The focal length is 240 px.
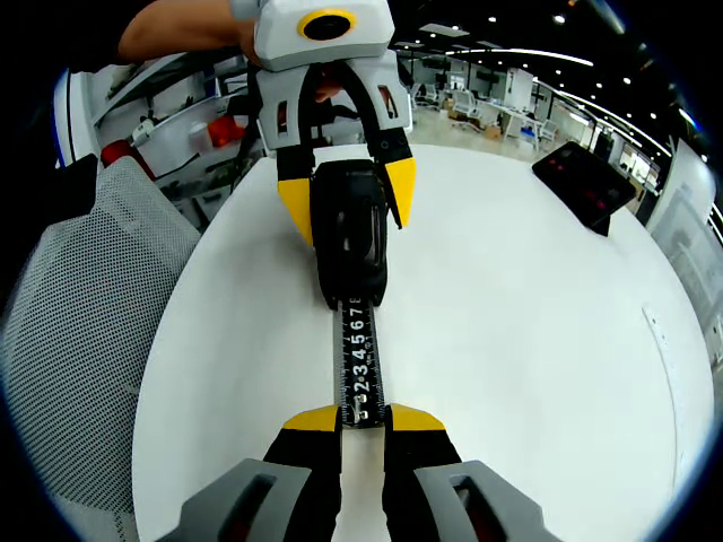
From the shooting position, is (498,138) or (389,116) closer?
(389,116)

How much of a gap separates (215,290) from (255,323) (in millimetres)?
63

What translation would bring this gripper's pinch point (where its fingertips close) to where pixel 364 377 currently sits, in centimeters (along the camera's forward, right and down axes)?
(0.1, -0.4, -1.2)

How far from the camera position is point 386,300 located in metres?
0.174

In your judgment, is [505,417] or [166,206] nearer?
[505,417]

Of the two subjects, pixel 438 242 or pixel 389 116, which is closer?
pixel 389 116

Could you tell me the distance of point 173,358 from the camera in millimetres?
141

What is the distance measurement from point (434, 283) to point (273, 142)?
15.5 cm

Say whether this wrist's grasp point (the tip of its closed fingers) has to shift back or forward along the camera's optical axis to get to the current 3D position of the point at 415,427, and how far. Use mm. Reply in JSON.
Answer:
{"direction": "back", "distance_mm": 47}

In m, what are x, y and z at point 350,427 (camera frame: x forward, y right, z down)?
(0.113, -0.007, 0.075)

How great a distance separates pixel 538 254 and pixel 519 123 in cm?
442.0

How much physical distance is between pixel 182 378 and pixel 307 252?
0.154 m

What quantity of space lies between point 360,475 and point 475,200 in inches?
11.90

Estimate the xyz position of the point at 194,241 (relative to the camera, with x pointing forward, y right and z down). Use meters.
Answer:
(0.253, -0.222, -0.062)

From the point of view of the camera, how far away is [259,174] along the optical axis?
0.355 metres

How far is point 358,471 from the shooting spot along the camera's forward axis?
0.101 metres

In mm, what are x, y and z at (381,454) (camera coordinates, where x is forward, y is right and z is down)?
(107, 9, 91)

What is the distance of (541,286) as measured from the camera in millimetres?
176

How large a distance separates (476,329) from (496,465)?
0.096 meters

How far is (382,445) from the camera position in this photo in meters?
0.111

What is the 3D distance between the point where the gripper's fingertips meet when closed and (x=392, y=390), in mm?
14

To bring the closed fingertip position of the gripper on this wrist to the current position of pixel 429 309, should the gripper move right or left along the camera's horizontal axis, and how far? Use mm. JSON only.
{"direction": "right", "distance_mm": 43}

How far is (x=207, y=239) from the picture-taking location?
9.44 inches

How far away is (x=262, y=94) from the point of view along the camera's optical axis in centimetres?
10.8

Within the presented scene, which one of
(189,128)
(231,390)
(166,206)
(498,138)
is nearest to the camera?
(231,390)

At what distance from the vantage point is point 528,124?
2.662 meters

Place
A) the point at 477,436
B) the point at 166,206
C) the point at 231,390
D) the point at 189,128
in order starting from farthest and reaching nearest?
1. the point at 189,128
2. the point at 166,206
3. the point at 231,390
4. the point at 477,436
